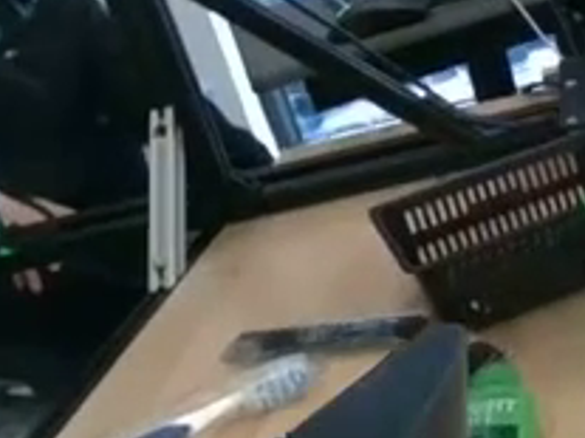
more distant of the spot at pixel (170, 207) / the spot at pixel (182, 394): The spot at pixel (170, 207).
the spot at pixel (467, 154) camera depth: 0.741 metres.
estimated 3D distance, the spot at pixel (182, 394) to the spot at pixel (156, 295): 0.176 metres.
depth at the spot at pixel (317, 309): 0.592 metres.
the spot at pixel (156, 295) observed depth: 0.719 metres.
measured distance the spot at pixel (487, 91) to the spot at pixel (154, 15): 0.451 metres.
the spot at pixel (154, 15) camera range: 0.753 metres.
